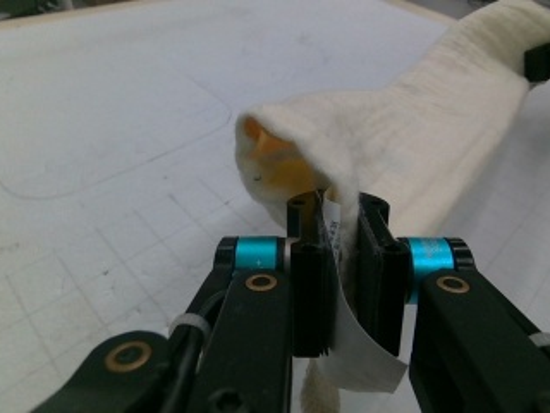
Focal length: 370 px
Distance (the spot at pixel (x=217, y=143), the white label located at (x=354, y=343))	0.18 m
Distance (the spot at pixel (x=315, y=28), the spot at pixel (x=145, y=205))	0.29 m
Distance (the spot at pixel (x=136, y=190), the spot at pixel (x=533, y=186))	0.25 m
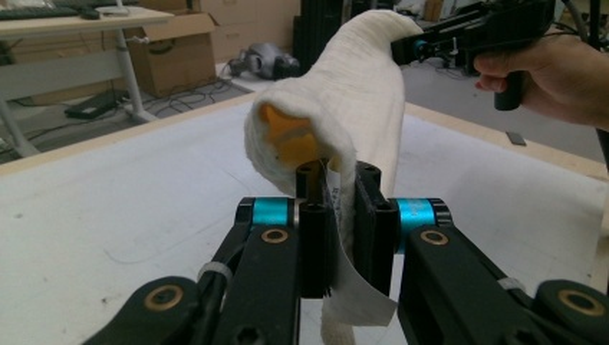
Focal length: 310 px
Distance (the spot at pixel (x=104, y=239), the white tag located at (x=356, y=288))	0.28 m
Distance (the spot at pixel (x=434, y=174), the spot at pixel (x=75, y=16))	1.59 m
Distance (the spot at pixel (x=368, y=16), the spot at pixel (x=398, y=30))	0.03 m
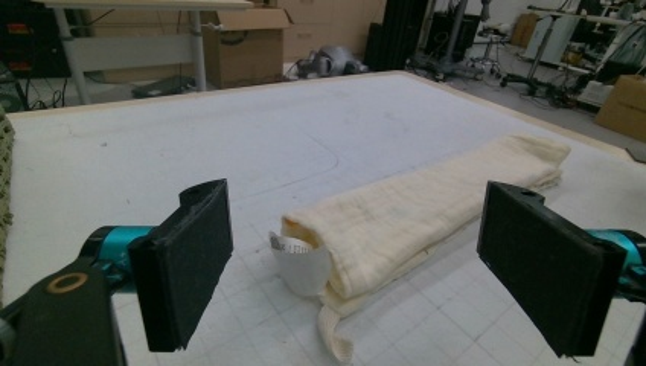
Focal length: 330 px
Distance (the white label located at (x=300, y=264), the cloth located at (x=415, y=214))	0.10 m
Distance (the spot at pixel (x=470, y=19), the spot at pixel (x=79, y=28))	3.47 m
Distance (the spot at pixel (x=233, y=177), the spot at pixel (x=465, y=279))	0.19 m
